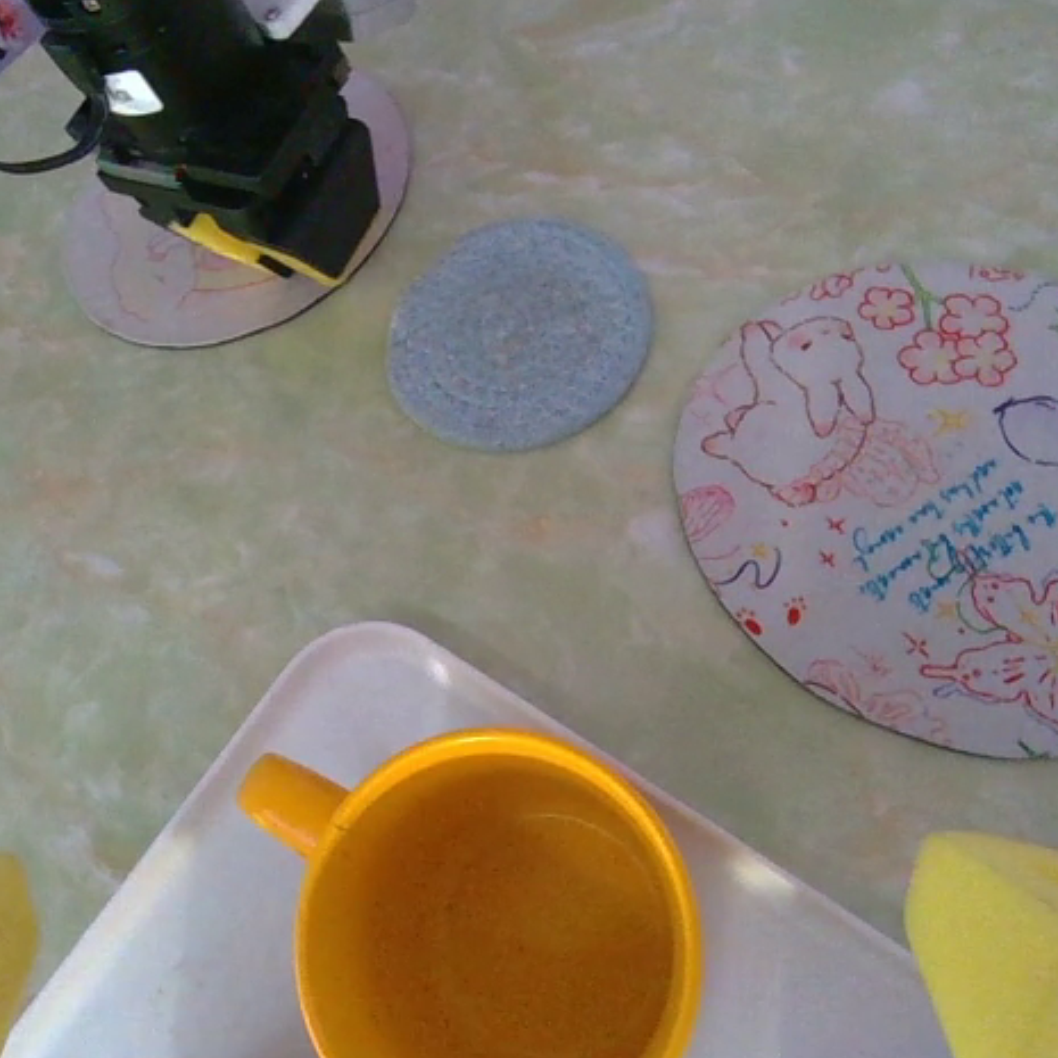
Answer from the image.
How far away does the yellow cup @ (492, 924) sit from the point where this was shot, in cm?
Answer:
25.7cm
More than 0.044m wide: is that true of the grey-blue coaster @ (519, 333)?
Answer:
yes
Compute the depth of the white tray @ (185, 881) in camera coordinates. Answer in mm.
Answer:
287mm
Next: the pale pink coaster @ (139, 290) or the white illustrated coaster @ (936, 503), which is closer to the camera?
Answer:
the white illustrated coaster
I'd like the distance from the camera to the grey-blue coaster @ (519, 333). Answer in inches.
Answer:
13.8in
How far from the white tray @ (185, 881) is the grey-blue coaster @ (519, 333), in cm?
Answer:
23.3cm
